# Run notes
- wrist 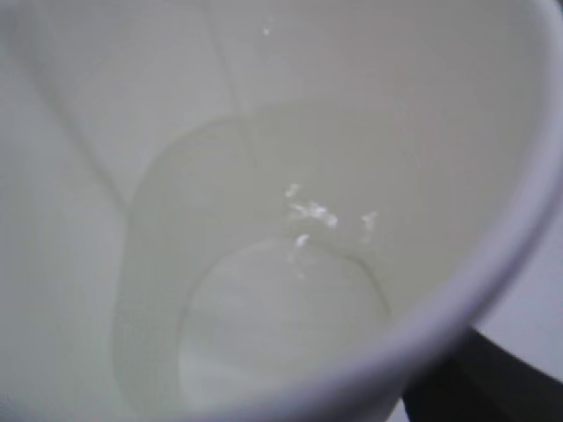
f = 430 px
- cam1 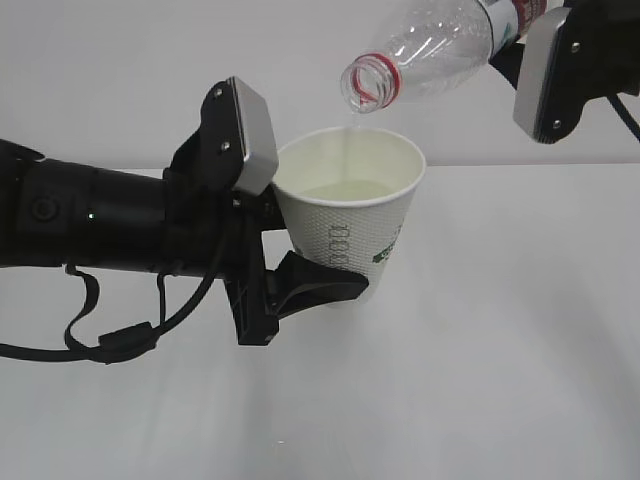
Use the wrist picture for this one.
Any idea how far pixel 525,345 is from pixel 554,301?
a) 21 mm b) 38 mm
b)
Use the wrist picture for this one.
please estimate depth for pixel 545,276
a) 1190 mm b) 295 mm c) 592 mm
b)
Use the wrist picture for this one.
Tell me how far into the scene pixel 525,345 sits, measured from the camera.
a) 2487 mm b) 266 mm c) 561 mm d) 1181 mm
b)
